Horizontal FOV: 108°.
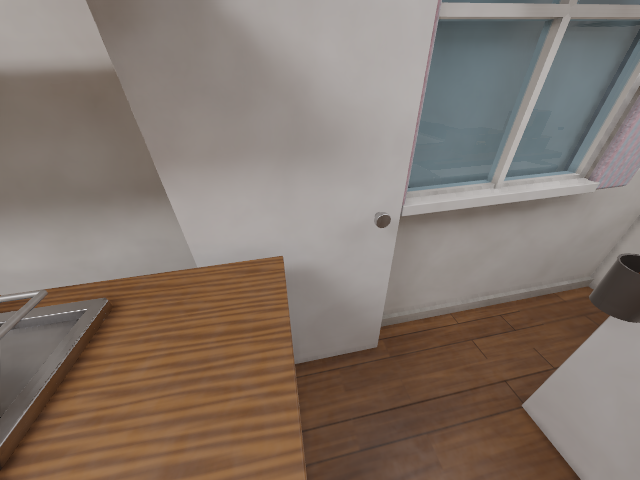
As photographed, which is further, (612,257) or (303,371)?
(612,257)

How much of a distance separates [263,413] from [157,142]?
750 mm

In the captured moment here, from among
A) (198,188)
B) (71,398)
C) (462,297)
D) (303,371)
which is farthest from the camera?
(462,297)

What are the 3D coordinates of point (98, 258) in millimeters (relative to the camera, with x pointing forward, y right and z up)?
(1014, -957, -80)

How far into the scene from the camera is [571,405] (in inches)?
38.91

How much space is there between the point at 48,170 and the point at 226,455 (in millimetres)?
1070

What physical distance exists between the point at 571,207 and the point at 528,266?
45.1cm

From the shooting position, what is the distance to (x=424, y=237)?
1.310m

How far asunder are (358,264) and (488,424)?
103.5 centimetres

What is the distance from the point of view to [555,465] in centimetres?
103.1

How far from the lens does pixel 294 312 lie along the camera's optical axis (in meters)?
1.187

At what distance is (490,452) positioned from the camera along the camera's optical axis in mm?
1074

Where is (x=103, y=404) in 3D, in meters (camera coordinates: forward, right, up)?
(0.460, -0.424, -0.323)

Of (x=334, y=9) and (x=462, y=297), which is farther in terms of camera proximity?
(x=462, y=297)

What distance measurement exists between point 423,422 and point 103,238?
1.701 m

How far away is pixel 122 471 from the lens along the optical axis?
37.8 centimetres

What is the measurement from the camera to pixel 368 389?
1.311 metres

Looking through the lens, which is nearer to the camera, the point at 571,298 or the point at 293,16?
the point at 293,16

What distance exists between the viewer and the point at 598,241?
1643 millimetres

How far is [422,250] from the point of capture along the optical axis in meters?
1.362

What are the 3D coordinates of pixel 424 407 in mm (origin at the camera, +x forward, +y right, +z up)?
(1230, 548, -878)

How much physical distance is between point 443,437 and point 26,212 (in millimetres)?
1993

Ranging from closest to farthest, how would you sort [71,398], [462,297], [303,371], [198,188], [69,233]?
[71,398] → [198,188] → [69,233] → [303,371] → [462,297]
